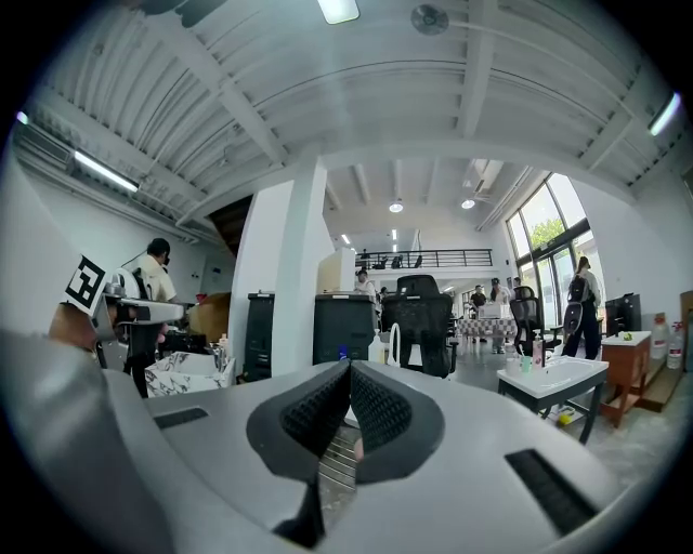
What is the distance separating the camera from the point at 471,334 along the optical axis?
2660mm

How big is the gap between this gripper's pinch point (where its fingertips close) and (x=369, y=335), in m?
1.217

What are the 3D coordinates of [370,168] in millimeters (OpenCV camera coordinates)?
(738, -3960, 5202)

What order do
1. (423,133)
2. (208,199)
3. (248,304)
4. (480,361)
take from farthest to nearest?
(480,361)
(208,199)
(248,304)
(423,133)

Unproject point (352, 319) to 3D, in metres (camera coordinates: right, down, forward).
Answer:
(0.018, 0.330, 1.287)

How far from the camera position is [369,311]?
51.17 inches

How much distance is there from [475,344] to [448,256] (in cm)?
348.3

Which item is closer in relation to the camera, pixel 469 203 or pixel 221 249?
pixel 221 249

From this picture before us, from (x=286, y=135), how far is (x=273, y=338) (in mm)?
1961

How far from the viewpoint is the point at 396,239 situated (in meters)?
6.747

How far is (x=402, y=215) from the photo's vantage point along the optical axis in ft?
20.875

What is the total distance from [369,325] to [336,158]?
5.285 ft

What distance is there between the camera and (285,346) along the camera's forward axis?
1.036m

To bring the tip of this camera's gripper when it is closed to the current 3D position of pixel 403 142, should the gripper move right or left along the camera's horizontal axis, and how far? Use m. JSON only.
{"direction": "right", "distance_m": 0.491}

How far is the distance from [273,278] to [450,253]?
6472 mm

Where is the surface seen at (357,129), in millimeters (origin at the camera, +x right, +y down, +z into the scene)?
(77, -1509, 1314)

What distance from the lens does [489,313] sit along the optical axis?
2369 millimetres

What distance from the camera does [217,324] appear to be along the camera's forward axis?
155.3 cm

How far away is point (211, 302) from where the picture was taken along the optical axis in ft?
5.043

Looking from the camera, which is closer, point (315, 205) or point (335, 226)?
point (315, 205)

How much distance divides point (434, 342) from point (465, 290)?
5610 mm

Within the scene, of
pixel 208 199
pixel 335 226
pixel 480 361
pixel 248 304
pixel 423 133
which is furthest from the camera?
pixel 335 226

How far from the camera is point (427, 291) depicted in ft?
3.704

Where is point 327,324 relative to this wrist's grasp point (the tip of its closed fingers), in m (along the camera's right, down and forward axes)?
(-0.179, 0.321, 1.204)

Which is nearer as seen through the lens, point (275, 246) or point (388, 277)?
point (275, 246)

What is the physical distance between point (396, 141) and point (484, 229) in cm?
694.4

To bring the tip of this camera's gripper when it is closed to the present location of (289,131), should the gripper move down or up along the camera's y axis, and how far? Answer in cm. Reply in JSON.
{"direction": "up", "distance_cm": 157.4}
